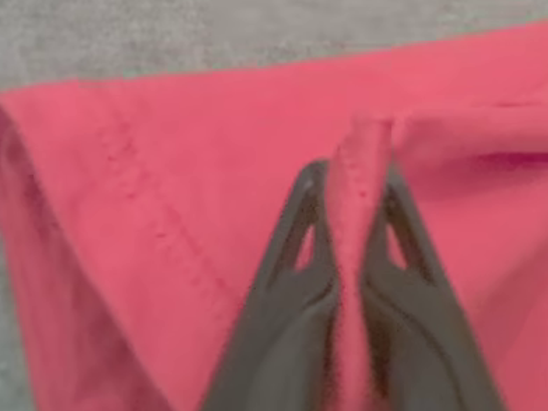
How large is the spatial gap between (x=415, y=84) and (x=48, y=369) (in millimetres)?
105

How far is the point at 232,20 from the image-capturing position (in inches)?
6.36

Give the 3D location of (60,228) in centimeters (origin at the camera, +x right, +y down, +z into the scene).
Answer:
(-3.5, 0.3, 11.7)

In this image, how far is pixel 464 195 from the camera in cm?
15.9

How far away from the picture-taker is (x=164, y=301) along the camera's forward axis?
0.115 m

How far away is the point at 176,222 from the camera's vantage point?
0.407 feet

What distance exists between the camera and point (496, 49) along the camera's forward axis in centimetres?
19.0

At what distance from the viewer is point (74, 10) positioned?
143 mm

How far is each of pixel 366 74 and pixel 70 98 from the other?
0.233 ft

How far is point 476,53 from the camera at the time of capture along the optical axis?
186mm

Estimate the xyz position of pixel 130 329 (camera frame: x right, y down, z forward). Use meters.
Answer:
(-0.022, 0.019, 0.112)

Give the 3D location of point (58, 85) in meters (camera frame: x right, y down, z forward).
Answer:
(-0.040, -0.022, 0.129)

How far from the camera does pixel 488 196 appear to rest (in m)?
0.162

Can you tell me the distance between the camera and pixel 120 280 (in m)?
0.116
